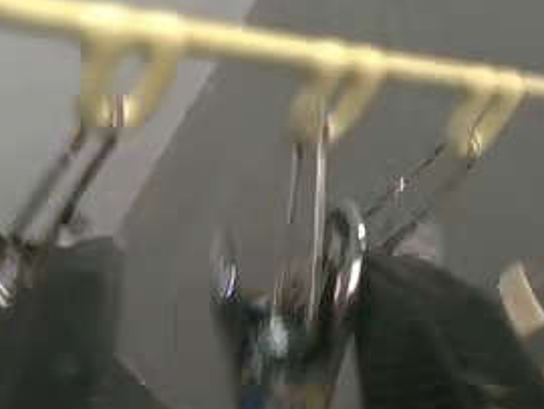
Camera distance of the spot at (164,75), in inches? approximately 5 in
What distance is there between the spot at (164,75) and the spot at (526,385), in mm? approximately 75 mm
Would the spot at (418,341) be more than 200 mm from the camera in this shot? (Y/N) N
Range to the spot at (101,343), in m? approximately 0.08 m
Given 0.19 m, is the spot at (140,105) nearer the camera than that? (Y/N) Y
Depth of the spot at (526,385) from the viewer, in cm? approximately 8 cm
